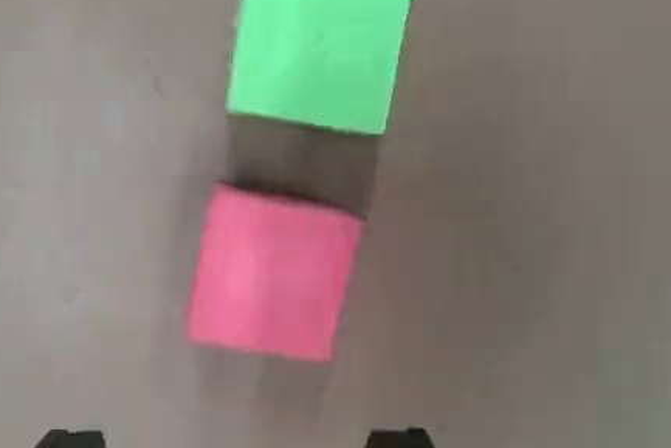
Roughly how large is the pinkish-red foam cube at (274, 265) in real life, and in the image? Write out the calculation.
True span ~ 6.1 cm
Edge pixels: (257, 351), (289, 198)
Apparent span = sqrt((289 - 257)**2 + (351 - 198)**2) = 156 px
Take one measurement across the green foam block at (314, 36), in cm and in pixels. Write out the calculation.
True span ~ 6.0 cm
Edge pixels: (237, 23), (399, 51)
Apparent span = sqrt((399 - 237)**2 + (51 - 23)**2) = 164 px
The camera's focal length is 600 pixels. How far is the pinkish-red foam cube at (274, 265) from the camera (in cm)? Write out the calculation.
Distance from the camera = focal length * true span / apparent span = 600 * 6.1 / 156 = 23.5 cm
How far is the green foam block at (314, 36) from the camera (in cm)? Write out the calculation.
Distance from the camera = focal length * true span / apparent span = 600 * 6.0 / 164 = 22.0 cm
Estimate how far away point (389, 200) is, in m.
0.292
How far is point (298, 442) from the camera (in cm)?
31.1
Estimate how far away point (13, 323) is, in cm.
28.5
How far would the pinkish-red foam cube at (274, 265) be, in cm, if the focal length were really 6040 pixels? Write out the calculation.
Distance from the camera = focal length * true span / apparent span = 6040 * 6.1 / 156 = 236.2 cm
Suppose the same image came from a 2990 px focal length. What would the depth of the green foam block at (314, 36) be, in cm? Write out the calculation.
Distance from the camera = focal length * true span / apparent span = 2990 * 6.0 / 164 = 109.4 cm
